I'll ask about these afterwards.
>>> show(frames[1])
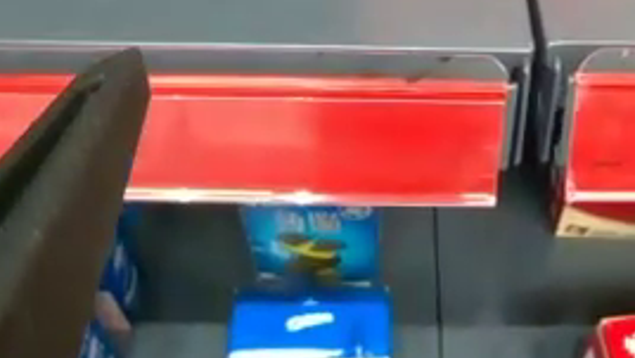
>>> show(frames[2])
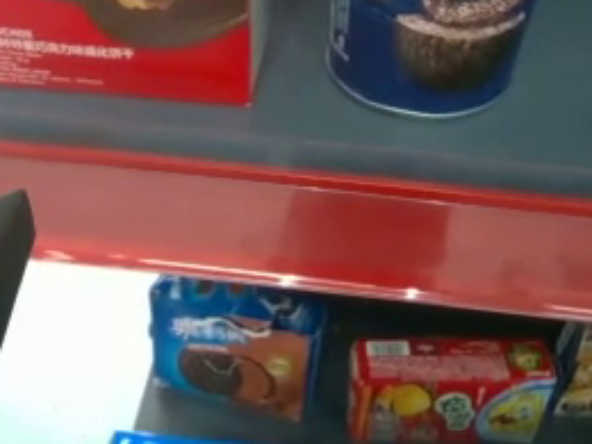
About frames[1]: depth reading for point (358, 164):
237 mm
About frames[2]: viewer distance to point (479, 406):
551 mm
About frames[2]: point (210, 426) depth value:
581 mm
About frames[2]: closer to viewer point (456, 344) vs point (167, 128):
point (167, 128)
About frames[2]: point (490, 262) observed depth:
242 mm
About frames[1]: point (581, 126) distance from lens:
224 mm
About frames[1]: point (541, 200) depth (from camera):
658 mm
